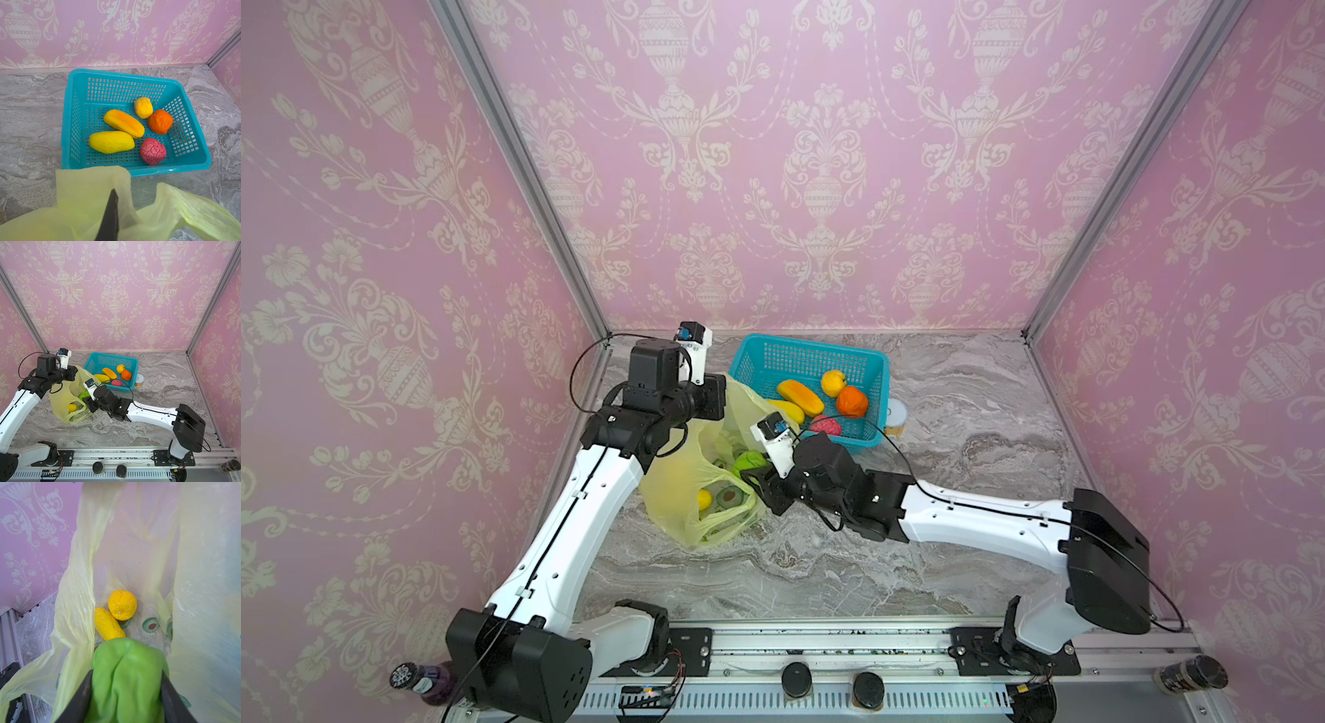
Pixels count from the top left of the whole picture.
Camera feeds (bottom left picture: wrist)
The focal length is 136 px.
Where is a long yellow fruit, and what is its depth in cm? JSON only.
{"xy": [108, 623], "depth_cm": 30.6}
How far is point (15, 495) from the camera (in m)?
0.354
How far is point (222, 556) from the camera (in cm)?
10.2
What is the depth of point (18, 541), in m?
0.404
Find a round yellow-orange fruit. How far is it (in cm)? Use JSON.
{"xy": [122, 605], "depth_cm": 30.6}
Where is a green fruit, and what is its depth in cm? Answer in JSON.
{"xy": [126, 680], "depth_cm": 7.0}
